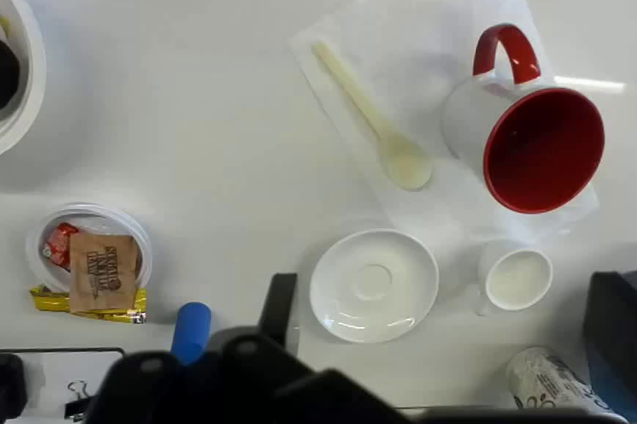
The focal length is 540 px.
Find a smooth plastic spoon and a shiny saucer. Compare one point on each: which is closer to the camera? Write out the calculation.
Smooth plastic spoon: pixel (376, 120), depth ≈ 44.4 cm
Shiny saucer: pixel (374, 285), depth ≈ 50.8 cm
Comparison: 44.4 < 50.8
Closer to the camera: smooth plastic spoon
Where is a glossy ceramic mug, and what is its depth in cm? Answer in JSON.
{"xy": [527, 139], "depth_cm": 43.0}
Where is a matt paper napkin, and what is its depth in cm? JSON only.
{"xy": [418, 51], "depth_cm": 42.7}
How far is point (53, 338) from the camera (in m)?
0.481
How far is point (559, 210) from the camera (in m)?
0.512
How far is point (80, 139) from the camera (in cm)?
41.4
